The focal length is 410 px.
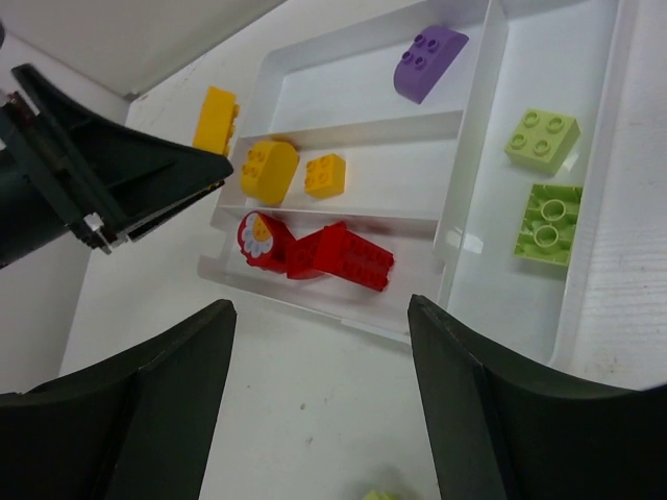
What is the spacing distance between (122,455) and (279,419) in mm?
301

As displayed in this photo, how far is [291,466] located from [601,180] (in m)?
0.304

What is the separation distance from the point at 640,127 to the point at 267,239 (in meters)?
0.282

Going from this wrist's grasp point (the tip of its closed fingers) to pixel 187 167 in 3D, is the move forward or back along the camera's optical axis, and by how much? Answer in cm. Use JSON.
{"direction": "forward", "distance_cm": 11.1}

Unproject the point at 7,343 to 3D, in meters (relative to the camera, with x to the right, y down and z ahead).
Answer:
(-0.536, 0.148, 0.666)

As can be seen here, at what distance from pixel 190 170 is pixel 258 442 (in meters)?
0.241

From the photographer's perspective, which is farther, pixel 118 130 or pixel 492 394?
pixel 118 130

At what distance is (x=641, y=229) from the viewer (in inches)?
8.97

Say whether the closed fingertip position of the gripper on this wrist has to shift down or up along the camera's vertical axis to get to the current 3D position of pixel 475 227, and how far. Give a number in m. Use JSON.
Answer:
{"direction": "up", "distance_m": 0.037}

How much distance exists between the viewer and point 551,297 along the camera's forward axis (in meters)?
0.245

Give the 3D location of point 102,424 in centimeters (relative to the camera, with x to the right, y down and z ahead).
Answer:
(-3.8, 2.8, 6.6)

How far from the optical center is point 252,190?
40.3cm

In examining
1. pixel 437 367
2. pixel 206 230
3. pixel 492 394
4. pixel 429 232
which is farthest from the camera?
pixel 206 230

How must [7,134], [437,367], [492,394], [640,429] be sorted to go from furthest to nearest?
[7,134], [437,367], [492,394], [640,429]

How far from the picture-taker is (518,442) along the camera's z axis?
6.1 cm

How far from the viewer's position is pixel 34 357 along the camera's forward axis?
0.693 m

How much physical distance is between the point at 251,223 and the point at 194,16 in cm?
40.2

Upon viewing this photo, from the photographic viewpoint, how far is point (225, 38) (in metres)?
0.626

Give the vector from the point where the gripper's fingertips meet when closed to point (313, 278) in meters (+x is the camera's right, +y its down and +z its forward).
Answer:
(-0.015, 0.004, 0.218)

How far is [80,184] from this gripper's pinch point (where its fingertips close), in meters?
0.160

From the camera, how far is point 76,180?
220 millimetres

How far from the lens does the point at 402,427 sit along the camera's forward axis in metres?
0.284

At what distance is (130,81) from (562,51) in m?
0.760

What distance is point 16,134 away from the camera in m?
0.213

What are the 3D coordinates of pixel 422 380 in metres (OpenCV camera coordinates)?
(0.027, 0.040, 0.127)

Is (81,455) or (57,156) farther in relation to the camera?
(57,156)

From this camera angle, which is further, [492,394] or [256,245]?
[256,245]
